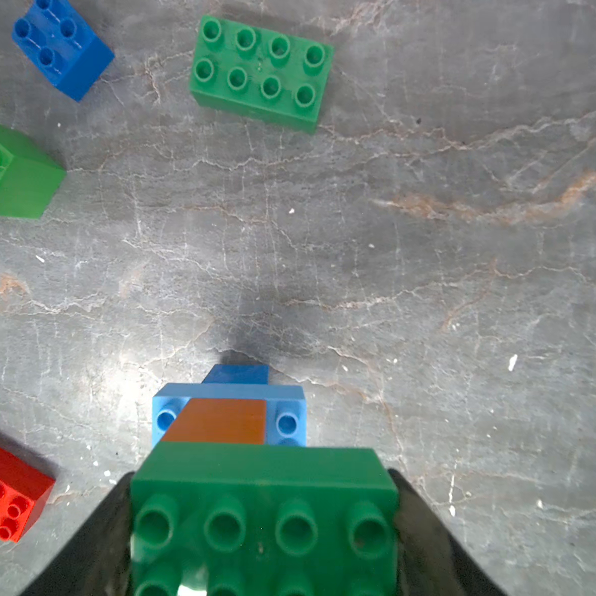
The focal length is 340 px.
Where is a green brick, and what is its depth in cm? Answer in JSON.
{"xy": [248, 61], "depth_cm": 15.9}
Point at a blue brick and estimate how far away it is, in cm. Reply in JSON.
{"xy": [53, 36], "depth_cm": 16.5}
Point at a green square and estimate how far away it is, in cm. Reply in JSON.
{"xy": [258, 521], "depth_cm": 7.9}
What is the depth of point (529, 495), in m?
0.20
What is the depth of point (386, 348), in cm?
19.1
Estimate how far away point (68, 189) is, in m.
0.19
